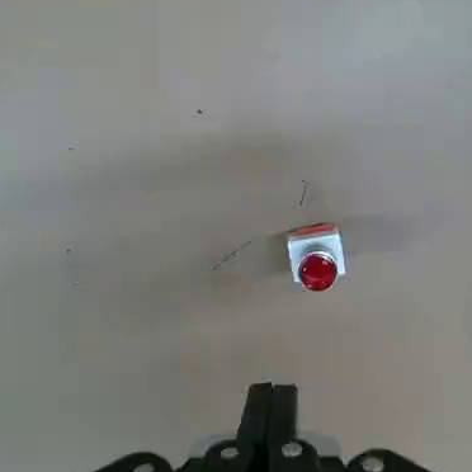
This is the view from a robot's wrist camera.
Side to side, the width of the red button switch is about 25 millimeters.
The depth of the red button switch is 321 millimeters.
